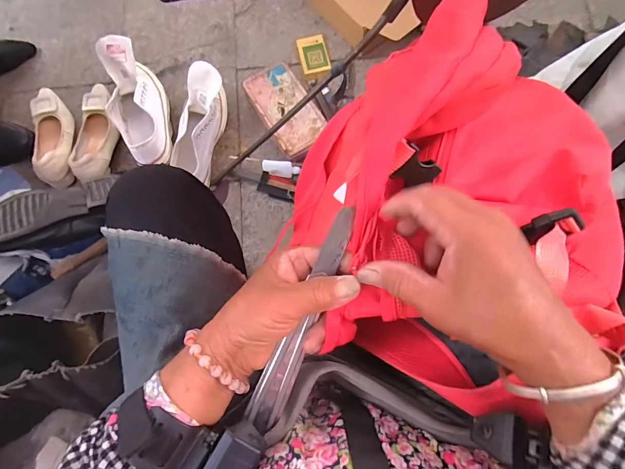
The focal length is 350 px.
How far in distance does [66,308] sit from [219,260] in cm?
30.9

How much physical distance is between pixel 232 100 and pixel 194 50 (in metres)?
0.175

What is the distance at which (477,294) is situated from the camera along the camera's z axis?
0.193m

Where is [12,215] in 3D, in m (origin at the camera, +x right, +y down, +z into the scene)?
(-0.528, -0.033, 0.612)

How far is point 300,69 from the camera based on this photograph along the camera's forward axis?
0.835 metres

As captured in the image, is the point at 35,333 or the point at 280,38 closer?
the point at 35,333

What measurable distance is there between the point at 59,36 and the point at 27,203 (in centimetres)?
50.9

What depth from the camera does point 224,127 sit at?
31.63 inches

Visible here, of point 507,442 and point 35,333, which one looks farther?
point 35,333

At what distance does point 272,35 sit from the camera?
86.5cm

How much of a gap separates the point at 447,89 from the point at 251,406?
270 mm

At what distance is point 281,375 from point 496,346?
155mm

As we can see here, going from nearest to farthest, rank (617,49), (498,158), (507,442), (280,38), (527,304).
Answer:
(527,304), (507,442), (498,158), (617,49), (280,38)

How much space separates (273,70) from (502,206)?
667mm

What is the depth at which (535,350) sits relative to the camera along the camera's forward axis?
182 millimetres

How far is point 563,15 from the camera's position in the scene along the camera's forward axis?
817mm

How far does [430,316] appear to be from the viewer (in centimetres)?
21.0

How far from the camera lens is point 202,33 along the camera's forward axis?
87.3 cm

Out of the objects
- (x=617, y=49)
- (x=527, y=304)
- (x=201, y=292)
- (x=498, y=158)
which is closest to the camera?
(x=527, y=304)

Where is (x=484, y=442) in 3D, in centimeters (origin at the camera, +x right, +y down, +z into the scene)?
(11.3, 13.6, 22.9)

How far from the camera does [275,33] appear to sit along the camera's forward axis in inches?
34.04

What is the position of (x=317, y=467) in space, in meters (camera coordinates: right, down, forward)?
(0.004, 0.159, 0.237)

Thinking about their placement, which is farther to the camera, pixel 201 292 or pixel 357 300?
pixel 201 292
